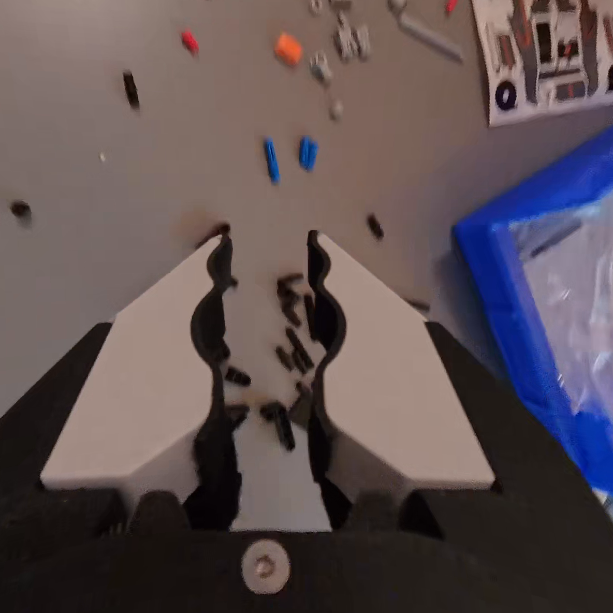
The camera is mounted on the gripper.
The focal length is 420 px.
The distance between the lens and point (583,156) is 30.8 centimetres.
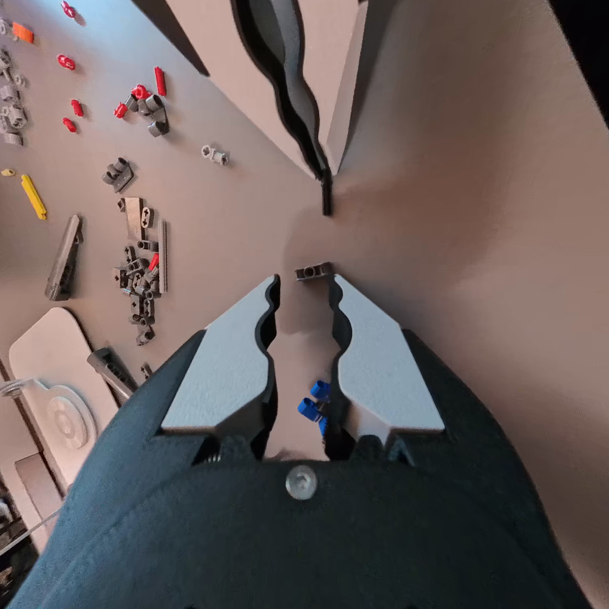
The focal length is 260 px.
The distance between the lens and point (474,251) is 12.6 centimetres.
